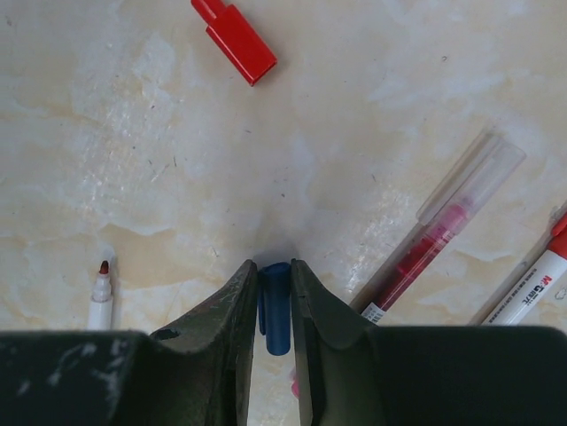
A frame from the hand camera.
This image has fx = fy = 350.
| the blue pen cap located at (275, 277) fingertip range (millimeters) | 7 |
